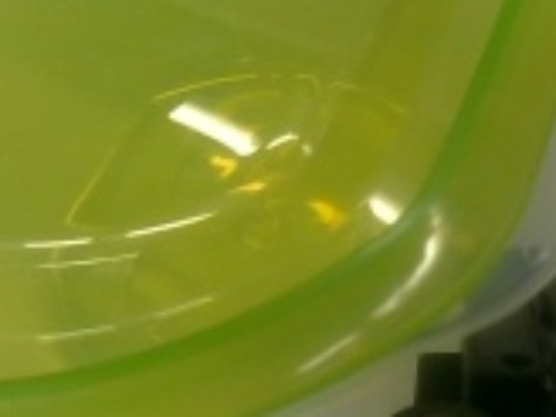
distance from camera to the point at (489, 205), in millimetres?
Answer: approximately 112 millimetres
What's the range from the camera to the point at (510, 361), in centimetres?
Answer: approximately 7.6 centimetres
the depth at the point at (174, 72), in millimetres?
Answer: approximately 165 millimetres
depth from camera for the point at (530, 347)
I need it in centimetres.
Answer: approximately 7.7 centimetres
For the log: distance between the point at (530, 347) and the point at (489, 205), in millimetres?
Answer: approximately 38 millimetres
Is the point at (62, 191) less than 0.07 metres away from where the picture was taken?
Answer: nope
